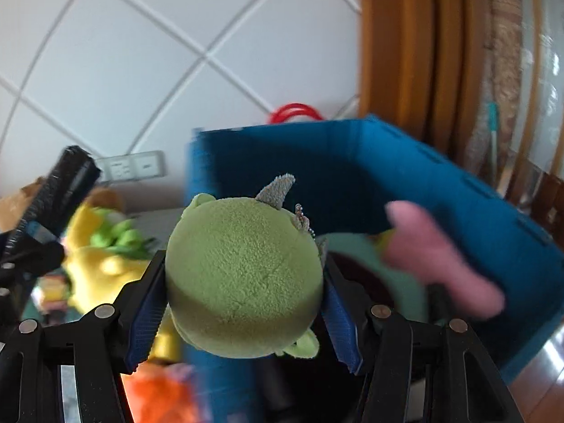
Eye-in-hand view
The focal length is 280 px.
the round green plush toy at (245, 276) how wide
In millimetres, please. Approximately 57 millimetres.
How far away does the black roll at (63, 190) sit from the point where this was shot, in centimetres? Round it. Roughly 16 centimetres from the viewpoint.
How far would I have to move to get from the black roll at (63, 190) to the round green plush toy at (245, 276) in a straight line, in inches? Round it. approx 6 inches
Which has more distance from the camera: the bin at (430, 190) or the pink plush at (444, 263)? The bin is more distant.
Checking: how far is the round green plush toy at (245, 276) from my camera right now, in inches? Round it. 3 inches, roughly.
